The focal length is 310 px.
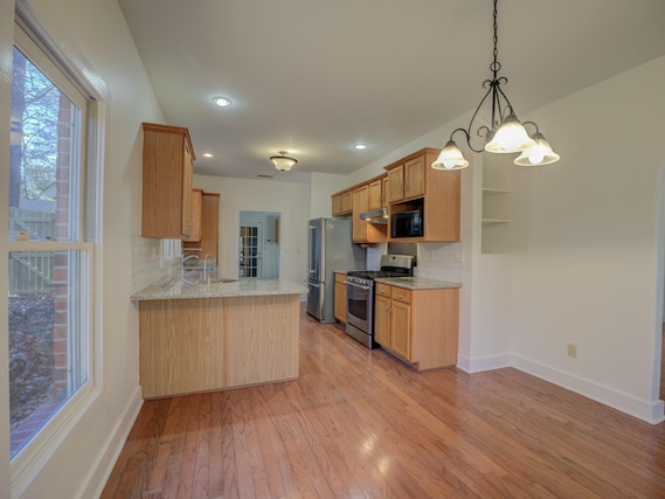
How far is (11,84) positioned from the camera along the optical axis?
957mm

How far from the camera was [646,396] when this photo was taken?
2.29 meters

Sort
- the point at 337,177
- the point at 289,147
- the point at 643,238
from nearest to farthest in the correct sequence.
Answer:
1. the point at 643,238
2. the point at 289,147
3. the point at 337,177

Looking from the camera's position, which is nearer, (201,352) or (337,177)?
(201,352)

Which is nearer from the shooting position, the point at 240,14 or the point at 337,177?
the point at 240,14

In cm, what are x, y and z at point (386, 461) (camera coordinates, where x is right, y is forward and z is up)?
(32, 185, -126)

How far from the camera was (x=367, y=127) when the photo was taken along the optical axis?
3689mm

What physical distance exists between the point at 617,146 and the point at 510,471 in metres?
2.55

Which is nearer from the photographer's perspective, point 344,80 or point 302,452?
point 302,452

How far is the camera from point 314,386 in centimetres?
286

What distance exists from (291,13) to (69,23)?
3.78ft

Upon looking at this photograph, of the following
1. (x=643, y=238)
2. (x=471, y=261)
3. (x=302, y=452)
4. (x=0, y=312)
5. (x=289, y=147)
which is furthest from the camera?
(x=289, y=147)

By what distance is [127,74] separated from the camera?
7.02 ft

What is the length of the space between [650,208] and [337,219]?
388 centimetres

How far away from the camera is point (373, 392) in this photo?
275cm

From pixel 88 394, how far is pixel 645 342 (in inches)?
145

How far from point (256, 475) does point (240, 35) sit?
108 inches

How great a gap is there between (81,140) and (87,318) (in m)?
0.90

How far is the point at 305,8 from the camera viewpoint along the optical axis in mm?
1885

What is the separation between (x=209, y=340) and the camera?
269 centimetres

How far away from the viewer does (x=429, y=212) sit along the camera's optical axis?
3.29m

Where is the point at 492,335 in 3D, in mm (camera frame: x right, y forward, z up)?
(1698, 3282, -917)

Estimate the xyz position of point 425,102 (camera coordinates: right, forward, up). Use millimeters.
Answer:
(917, 3043, 1438)
